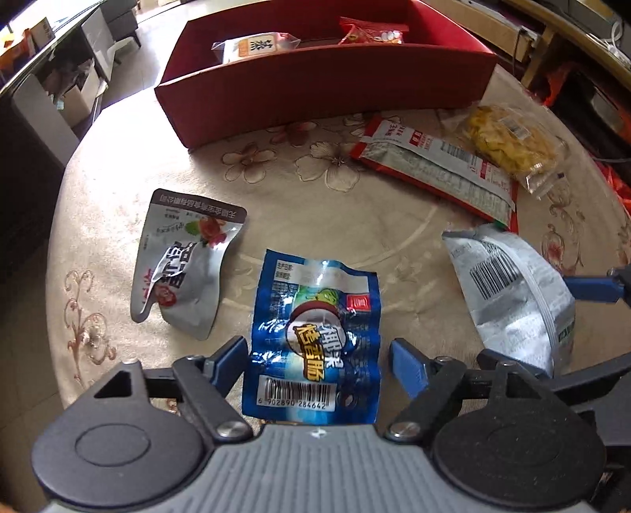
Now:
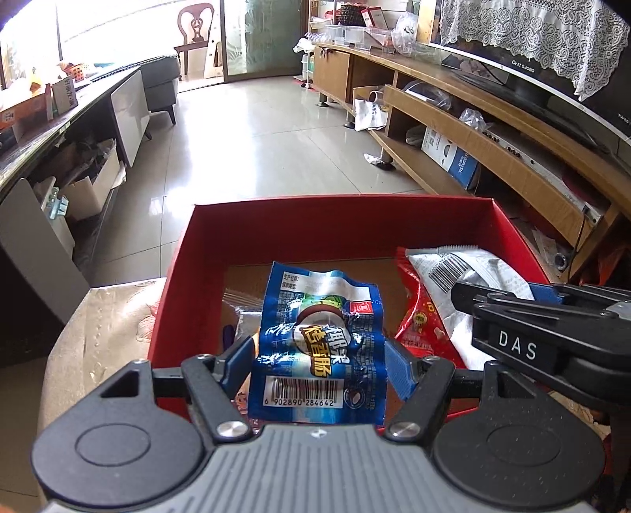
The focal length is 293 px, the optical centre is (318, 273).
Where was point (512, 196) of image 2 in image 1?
hidden
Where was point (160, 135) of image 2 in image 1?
[129, 58]
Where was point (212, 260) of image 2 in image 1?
[201, 54]
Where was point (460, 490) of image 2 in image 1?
on the gripper
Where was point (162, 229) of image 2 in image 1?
hidden
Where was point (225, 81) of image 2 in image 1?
[182, 3]
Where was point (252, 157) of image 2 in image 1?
hidden
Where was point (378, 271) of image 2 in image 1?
[326, 43]
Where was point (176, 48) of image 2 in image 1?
out of view
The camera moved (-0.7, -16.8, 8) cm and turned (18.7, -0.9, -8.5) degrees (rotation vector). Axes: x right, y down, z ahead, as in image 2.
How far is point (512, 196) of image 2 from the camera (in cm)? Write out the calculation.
Match in image 1: hidden, so can't triangulate
Depth by eye ≈ 64.6 cm
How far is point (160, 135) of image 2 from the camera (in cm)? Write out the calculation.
Match in image 1: (129, 58)
Lens distortion: too large to triangulate
Depth by eye ≈ 118.5 cm
